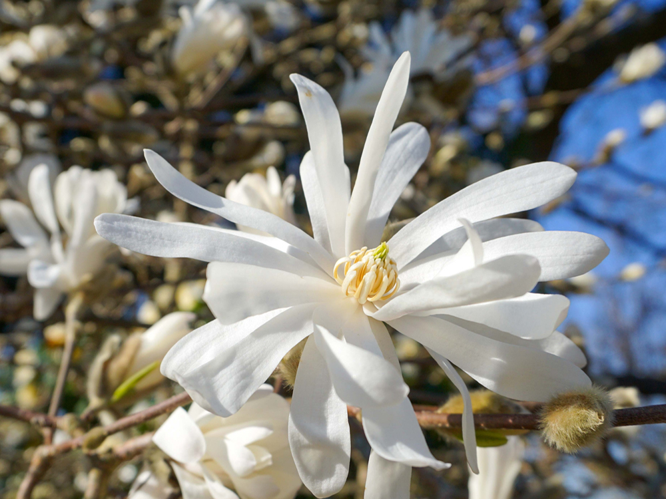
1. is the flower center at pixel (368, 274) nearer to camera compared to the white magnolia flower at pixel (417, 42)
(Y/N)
Y
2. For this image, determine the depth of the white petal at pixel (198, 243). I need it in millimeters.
142 mm
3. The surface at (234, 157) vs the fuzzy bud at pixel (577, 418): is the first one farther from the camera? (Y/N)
Y
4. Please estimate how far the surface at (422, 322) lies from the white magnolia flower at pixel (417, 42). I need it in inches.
9.9 in
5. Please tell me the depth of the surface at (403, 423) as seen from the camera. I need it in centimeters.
13.5 cm
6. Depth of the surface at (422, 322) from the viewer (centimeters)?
14.9 cm
